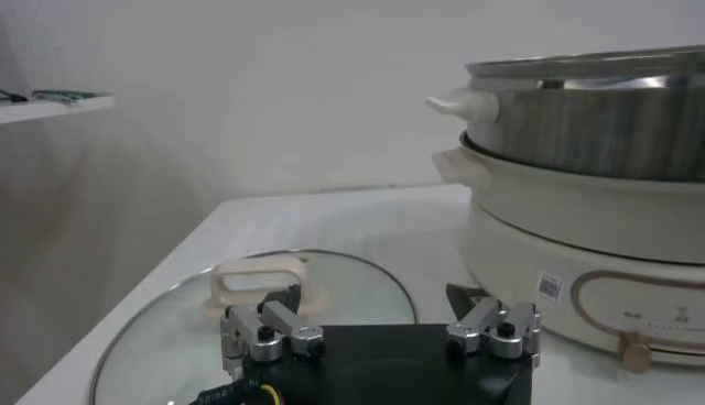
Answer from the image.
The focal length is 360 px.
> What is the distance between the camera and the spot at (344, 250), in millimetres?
485 millimetres.
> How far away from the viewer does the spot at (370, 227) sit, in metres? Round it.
0.55 metres.
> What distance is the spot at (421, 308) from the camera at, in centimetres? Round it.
36 centimetres.
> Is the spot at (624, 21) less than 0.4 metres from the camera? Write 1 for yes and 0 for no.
0
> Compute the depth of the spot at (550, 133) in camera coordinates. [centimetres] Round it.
25 centimetres.
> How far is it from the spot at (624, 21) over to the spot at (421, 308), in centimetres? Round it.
60 centimetres.
